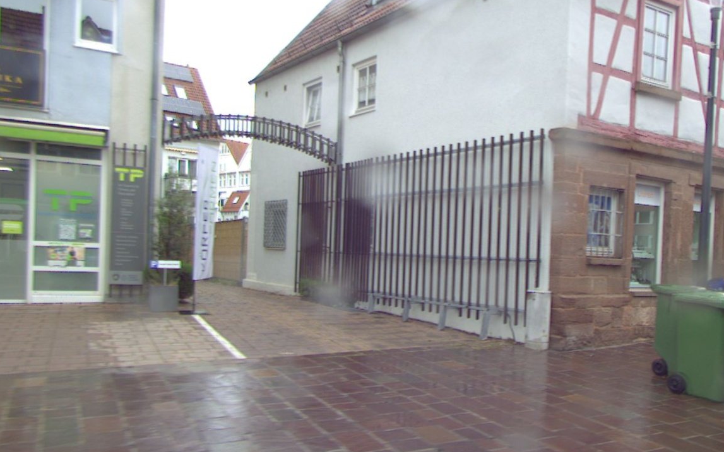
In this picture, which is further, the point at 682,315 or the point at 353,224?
the point at 353,224

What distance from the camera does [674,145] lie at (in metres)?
10.1

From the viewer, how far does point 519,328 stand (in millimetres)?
9152

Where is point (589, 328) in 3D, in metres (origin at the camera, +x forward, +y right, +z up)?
(9.09, 3.43, -1.48)

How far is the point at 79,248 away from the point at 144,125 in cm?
256

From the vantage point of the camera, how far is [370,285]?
40.9ft

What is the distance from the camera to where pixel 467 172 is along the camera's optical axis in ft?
34.0

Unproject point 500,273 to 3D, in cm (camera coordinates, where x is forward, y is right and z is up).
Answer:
(949, 216, -71)

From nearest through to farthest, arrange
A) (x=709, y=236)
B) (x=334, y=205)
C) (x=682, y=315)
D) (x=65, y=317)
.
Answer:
(x=682, y=315), (x=65, y=317), (x=709, y=236), (x=334, y=205)

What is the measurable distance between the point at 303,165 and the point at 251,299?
390cm

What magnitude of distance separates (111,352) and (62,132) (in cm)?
557

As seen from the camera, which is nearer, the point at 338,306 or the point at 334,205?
the point at 338,306

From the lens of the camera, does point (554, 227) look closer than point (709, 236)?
Yes

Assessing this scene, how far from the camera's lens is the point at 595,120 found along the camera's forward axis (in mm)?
9299

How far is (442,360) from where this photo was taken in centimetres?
1056

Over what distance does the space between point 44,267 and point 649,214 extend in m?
10.9

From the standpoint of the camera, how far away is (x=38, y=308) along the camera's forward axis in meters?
11.4

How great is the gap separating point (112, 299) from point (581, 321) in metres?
8.43

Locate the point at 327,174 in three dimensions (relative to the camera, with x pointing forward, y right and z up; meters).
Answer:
(14.28, -0.76, 1.12)

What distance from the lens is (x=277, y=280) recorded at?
52.5 ft

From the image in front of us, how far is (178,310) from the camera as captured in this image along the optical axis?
40.3 ft

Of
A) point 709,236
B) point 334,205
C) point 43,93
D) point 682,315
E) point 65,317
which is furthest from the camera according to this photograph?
point 334,205

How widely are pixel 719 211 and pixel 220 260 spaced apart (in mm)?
14520
